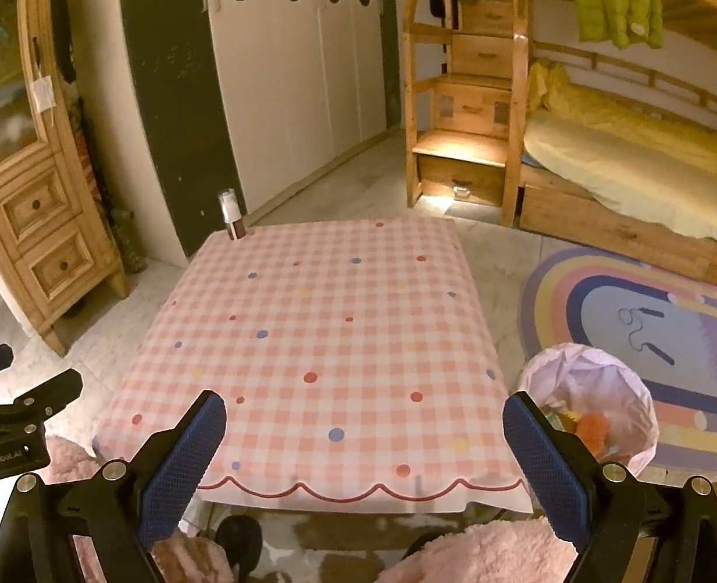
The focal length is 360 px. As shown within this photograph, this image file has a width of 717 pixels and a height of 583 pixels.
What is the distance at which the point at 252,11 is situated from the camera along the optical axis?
44.26 inches

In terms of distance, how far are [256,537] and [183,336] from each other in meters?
0.445

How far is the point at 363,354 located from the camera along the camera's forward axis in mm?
396

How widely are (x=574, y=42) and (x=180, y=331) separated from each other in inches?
109.86

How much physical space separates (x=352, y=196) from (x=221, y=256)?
1237mm

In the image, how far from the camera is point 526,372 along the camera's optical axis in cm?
52.4

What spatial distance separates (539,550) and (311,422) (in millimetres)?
237

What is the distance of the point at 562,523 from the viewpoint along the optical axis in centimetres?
6.3

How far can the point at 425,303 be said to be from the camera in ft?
1.492

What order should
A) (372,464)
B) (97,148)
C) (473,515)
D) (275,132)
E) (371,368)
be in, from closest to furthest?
(372,464) → (371,368) → (473,515) → (97,148) → (275,132)

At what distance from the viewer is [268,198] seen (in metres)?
1.639

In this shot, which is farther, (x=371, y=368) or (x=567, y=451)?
(x=371, y=368)

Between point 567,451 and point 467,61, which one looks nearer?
point 567,451

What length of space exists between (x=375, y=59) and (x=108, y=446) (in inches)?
100.49

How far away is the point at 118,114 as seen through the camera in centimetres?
96.5

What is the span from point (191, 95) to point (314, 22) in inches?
34.94

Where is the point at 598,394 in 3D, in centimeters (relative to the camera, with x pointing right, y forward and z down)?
(45.7, 55.2, 19.5)

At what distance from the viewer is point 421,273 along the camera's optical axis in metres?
0.506

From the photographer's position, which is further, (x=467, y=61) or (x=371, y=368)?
(x=467, y=61)

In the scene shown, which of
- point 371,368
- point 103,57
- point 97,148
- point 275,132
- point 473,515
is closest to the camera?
point 371,368

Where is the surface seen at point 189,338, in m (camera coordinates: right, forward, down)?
(-0.225, 0.439, 0.062)

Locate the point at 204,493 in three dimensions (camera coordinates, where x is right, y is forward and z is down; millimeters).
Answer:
(-152, 289, 198)

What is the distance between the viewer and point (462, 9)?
1659 millimetres
